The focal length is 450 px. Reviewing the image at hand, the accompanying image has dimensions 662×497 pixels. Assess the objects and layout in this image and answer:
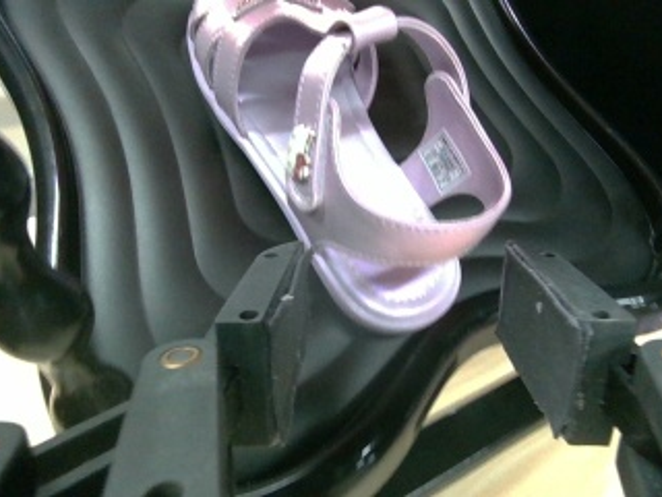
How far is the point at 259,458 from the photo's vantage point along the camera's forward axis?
0.435ft

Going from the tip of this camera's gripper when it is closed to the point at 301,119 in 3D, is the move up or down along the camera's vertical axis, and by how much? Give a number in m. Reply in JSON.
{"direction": "up", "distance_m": 0.046}

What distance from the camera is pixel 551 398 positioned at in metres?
0.082

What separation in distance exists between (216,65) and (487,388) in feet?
0.734

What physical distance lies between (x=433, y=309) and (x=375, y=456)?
5.5 cm

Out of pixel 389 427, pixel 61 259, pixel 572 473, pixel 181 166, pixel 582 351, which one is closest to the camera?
pixel 582 351

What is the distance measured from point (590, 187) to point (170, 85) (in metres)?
0.212

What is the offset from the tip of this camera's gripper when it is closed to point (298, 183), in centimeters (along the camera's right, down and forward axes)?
(-2.7, -2.7, 2.6)

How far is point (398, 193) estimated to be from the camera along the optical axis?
0.191 meters

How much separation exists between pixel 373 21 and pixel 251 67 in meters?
0.066

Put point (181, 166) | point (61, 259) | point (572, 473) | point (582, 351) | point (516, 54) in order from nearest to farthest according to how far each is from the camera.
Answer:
point (582, 351) → point (61, 259) → point (181, 166) → point (572, 473) → point (516, 54)

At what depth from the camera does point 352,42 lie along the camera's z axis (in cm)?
14.3

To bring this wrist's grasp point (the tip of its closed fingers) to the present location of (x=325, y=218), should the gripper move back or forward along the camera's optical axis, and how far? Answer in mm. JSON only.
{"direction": "forward", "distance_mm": 26}

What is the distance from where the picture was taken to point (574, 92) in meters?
0.242

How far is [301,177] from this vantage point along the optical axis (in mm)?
137

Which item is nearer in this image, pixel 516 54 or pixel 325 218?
pixel 325 218

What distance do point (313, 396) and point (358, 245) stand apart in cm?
5.5

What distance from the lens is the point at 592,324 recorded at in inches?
2.77

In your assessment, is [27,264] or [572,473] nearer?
[27,264]

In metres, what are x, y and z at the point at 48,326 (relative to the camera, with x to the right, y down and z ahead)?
(-0.050, 0.014, 0.082)

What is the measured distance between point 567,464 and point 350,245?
19.2 cm

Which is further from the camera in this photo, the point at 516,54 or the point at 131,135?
the point at 516,54

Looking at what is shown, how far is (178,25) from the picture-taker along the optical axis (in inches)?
8.88

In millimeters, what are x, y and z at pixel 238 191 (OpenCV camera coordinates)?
(-38, -24, 190)

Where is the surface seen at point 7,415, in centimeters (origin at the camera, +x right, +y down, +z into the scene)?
(-18.1, 9.4, 26.4)

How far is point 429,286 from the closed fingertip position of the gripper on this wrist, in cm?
5.5

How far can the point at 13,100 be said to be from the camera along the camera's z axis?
0.189 meters
